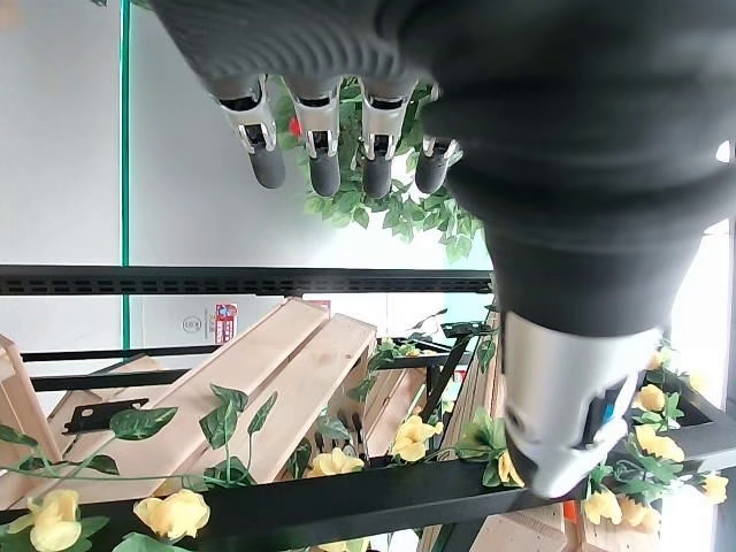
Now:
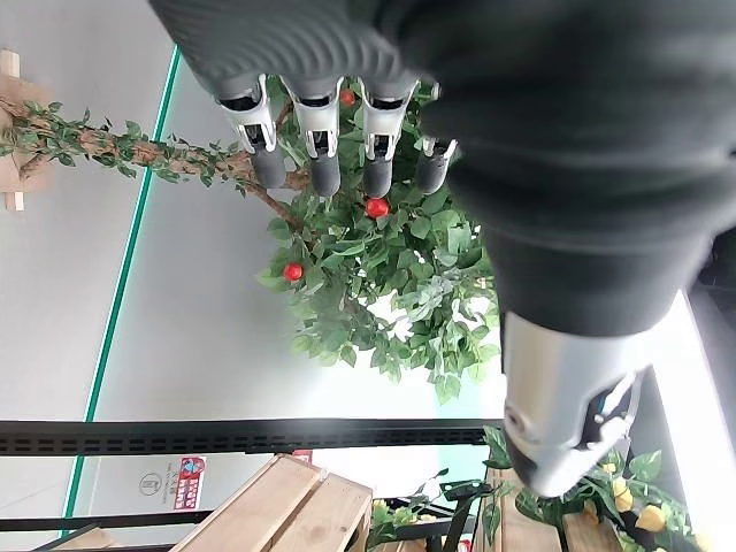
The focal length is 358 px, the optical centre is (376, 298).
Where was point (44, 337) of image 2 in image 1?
[64, 193]
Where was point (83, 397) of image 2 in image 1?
[115, 251]
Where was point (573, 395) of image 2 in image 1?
on the gripper
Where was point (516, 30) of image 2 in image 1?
on the gripper
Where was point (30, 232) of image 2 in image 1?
[20, 78]
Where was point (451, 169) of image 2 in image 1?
on the gripper
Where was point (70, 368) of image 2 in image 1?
[97, 224]
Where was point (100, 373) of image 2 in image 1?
[126, 229]
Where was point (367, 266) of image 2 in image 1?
hidden
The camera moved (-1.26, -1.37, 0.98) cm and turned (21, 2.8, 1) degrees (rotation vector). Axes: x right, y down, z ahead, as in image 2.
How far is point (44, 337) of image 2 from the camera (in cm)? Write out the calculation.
Same point in image 1: (64, 193)
Lens distortion: small
With the camera's turn undone = (64, 193) rotated by (-21, -2.8, -1) degrees = (43, 331)
Disparity in y = 331 − 337 = -6 px, too small to triangulate
Estimated depth ≈ 119.0 cm
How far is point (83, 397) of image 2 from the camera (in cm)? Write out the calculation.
Same point in image 1: (115, 251)
Lens distortion: small
With the camera's turn undone = (115, 251) rotated by (-21, -2.8, -1) degrees = (81, 390)
Disparity in y = 390 − 397 = -7 px, too small to triangulate
Estimated depth ≈ 119.2 cm
